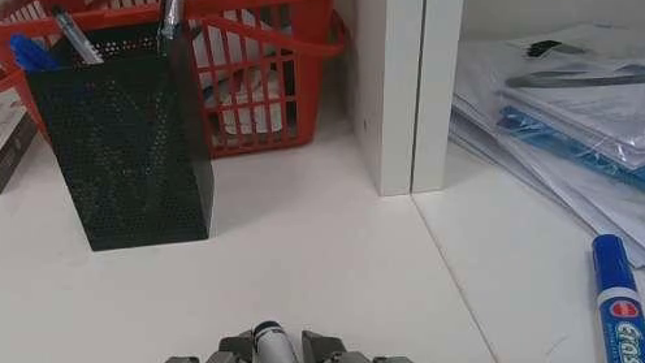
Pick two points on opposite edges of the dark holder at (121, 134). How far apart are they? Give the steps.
Actual size ≈ 13.0 cm
Edges: (103, 31), (141, 244)
Size in the image = √((141 - 103)² + (244 - 31)²) = 216 px
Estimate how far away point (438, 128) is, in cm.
29.0
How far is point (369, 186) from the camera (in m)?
0.33
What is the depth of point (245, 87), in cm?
35.1
